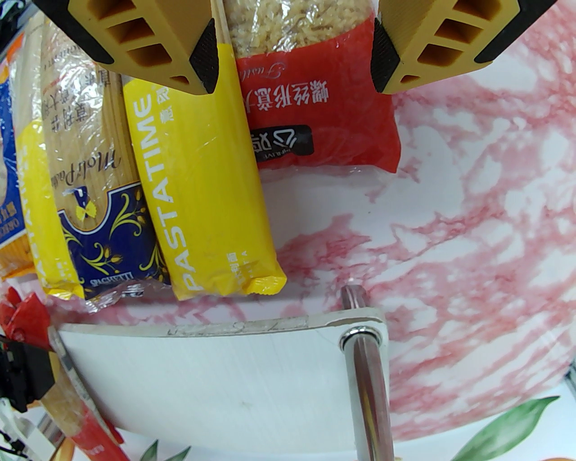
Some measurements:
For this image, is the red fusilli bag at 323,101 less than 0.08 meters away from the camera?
No.
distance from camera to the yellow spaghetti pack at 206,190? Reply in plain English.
It's 0.165 meters away.
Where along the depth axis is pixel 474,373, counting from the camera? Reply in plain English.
Looks like 0.295 meters.
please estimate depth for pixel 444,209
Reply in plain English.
0.229 meters.
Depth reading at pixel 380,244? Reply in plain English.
About 0.245 meters from the camera.
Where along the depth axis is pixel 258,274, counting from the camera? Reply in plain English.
Somewhere near 0.181 meters.
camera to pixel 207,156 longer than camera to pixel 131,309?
No.
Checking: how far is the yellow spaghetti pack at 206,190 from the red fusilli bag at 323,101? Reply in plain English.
About 0.084 meters, straight-line.
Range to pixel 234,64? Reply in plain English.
Its depth is about 0.152 meters.
